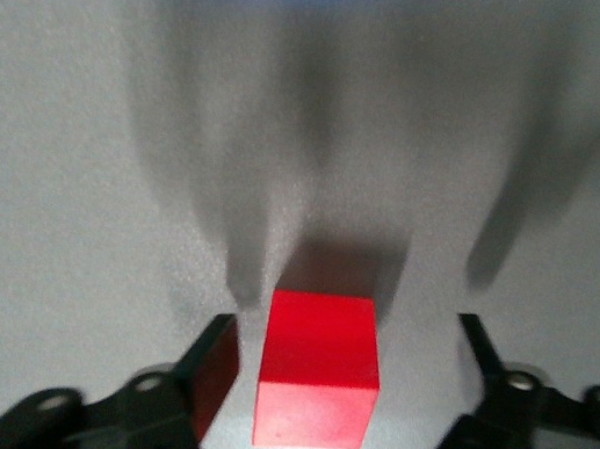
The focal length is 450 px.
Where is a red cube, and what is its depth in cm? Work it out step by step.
Position in the image: (319, 376)
Endpoints: (261, 367), (378, 378)
Apparent size = √((378 − 261)² + (378 − 367)²) = 118 px
Real size ≈ 3.4 cm
Distance = focal length × real size / apparent size = 450 × 3.4 / 118 = 13.0 cm
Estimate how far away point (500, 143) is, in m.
0.13
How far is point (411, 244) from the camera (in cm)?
14.5
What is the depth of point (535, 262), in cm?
15.3
